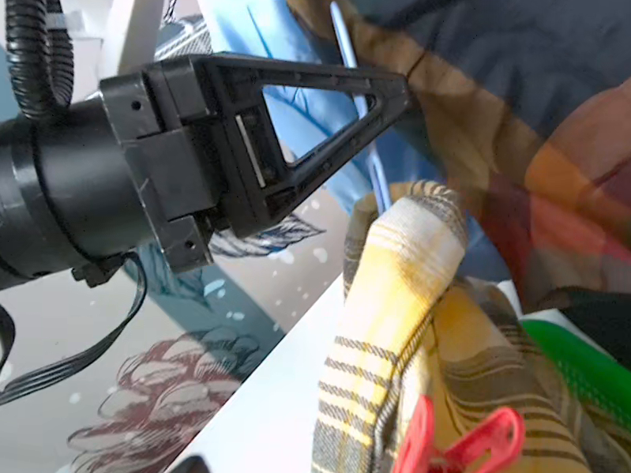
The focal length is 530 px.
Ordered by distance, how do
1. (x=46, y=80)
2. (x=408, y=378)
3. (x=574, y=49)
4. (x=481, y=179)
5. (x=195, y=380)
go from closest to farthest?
(x=408, y=378), (x=46, y=80), (x=574, y=49), (x=481, y=179), (x=195, y=380)

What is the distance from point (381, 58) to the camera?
267 mm

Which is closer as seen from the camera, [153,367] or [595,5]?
[595,5]

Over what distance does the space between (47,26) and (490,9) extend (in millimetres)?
176

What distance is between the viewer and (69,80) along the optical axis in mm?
218

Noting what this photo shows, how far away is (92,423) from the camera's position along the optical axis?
0.80m

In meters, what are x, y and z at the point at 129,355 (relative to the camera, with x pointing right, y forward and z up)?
(-0.220, 0.805, -0.138)

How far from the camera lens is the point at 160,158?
190mm

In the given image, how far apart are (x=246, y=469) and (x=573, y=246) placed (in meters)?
0.50

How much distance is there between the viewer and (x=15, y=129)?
21.7cm

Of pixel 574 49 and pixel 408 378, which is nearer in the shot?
pixel 408 378

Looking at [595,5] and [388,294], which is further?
[595,5]

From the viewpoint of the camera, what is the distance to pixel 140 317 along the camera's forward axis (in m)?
0.80

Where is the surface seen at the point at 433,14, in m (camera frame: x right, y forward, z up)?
(0.059, 0.253, 0.104)

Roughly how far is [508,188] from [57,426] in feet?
2.23

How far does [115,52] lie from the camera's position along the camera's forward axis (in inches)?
8.31

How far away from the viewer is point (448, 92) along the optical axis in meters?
0.27

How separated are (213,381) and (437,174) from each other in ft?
2.05

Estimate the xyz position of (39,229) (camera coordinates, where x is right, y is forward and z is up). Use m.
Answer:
(-0.087, 0.216, 0.004)

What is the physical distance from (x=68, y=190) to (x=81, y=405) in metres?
0.64

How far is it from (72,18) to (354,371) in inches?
6.19

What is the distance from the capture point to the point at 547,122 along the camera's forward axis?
274 mm

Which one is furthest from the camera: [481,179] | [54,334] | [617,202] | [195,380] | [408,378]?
[195,380]
